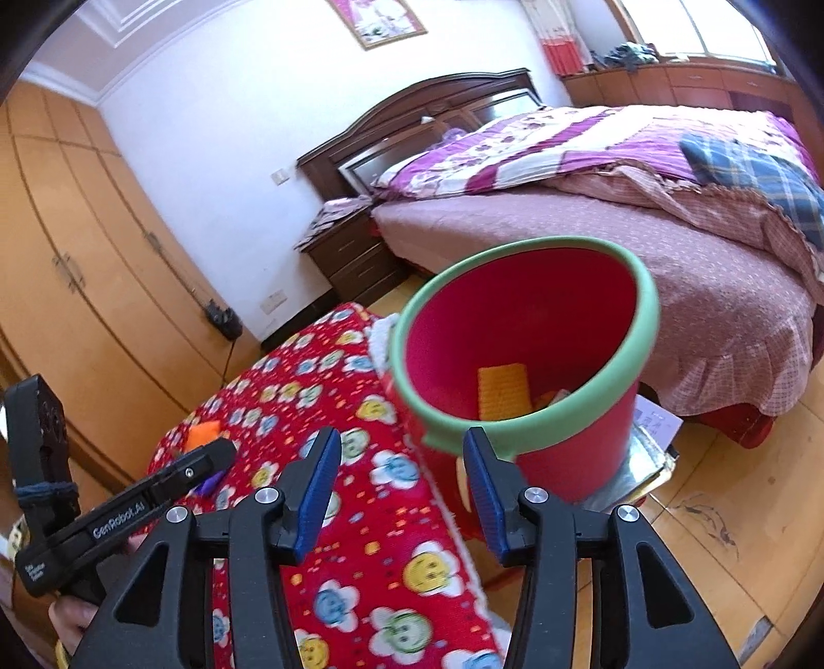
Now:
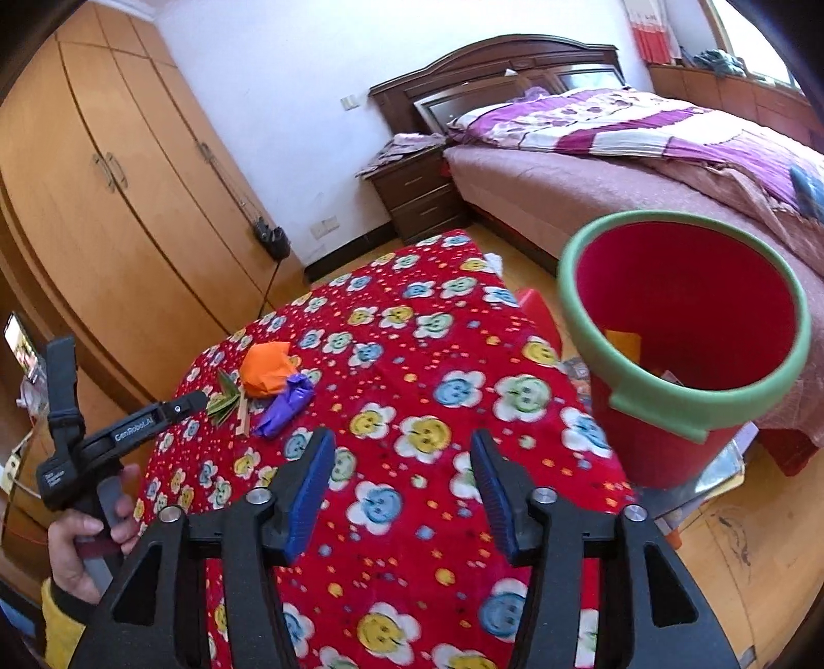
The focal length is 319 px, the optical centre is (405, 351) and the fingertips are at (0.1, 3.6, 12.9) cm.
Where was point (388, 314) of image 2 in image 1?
[284, 390]
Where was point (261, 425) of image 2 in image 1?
[199, 487]
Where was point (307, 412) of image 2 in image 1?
[229, 474]
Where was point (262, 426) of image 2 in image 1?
[200, 488]
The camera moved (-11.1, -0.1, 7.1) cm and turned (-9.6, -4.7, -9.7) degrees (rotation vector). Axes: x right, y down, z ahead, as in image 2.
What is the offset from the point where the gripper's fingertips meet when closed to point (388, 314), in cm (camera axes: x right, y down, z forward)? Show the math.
Same point in image 1: (284, 390)
Lens distortion: too large to triangulate
Estimated depth ≈ 34.2 cm
Right of the camera = (x − centre x) × depth ÷ focal length = (388 − 405) × 34.2 ÷ 319 = -1.8 cm
Down from the camera = (y − centre y) × depth ÷ focal length = (314 − 351) × 34.2 ÷ 319 = -4.0 cm
From the fingertips = (right, down, depth) − fingertips = (-1.8, -4.0, 34.2) − (0.1, 3.6, 12.9) = (-1.9, -7.6, 21.3) cm
Would the fingertips close on that exact spot? no
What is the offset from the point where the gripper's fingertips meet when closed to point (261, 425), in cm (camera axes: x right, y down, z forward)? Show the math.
Same point in image 1: (199, 487)
Lens distortion: too large to triangulate
Estimated depth ≈ 27.2 cm
Right of the camera ≈ -13.6 cm
Down from the camera ≈ 7.0 cm
From the fingertips = (right, down, depth) − fingertips = (-13.6, 7.0, 27.2) − (0.1, 3.6, 12.9) = (-13.7, 3.4, 14.3) cm
Would the fingertips close on that exact spot? no
